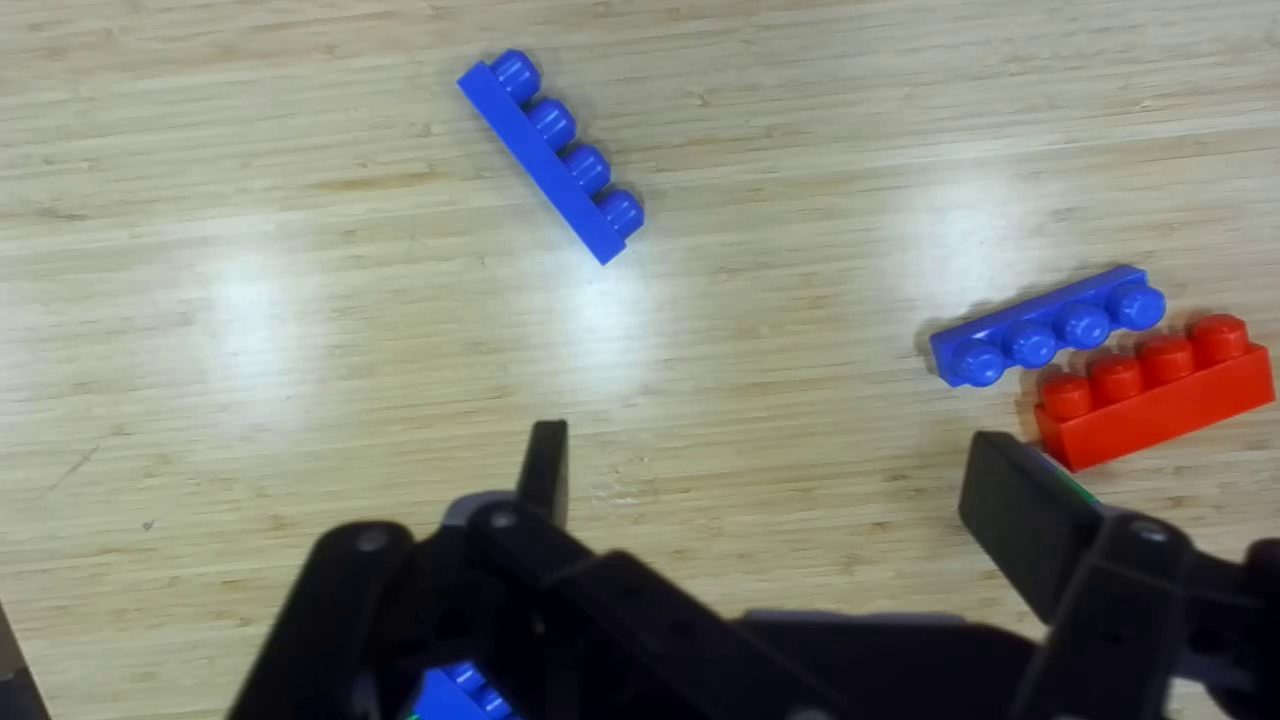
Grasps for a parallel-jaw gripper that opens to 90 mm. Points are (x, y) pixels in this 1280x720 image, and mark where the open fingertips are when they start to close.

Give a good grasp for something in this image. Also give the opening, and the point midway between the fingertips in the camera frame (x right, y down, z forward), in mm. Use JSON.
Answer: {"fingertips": [[521, 186], [599, 122]], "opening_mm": 58, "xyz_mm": [-46, -121, 427]}

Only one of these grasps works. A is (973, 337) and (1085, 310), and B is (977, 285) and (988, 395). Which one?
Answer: B

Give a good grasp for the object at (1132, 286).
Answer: [[1027, 381], [1041, 262]]

